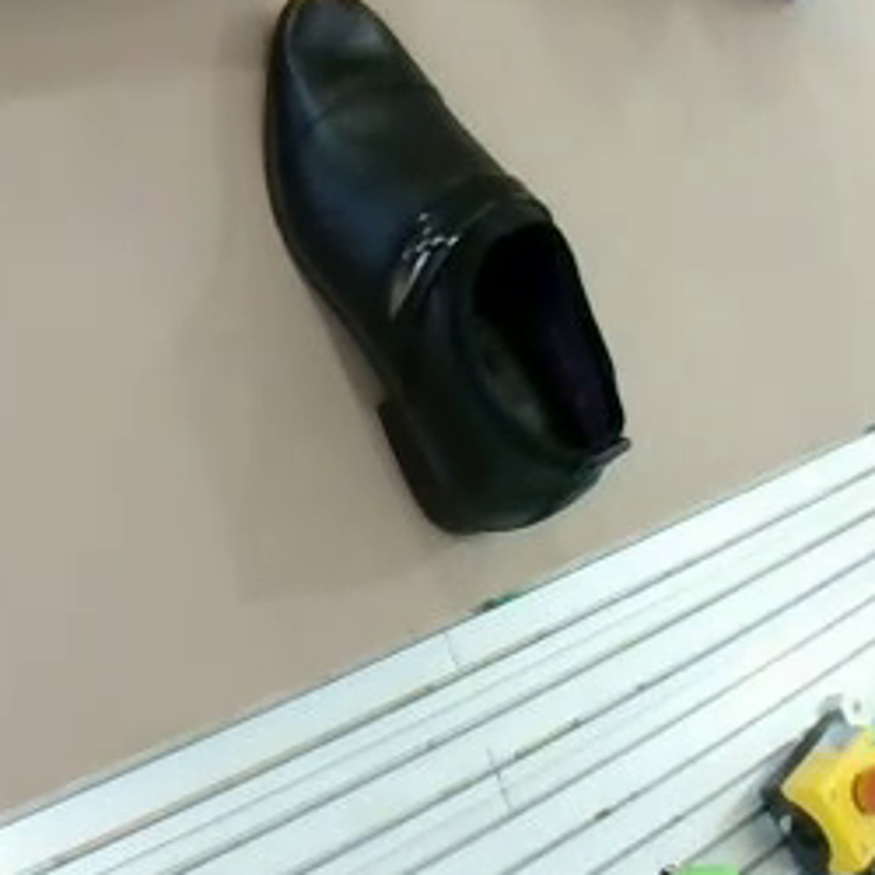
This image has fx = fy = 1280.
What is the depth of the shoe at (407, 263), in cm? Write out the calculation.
Physical span: about 9.9 cm
Endpoints: (331, 303), (533, 198)
Apparent span = sqrt((533 - 331)^2 + (303 - 198)^2) = 228 px
Distance = focal length * physical span / apparent span = 1280 * 9.9 / 228 = 55.6 cm
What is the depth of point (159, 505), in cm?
52.3
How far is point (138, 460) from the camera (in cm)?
52.2
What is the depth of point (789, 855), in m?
0.84
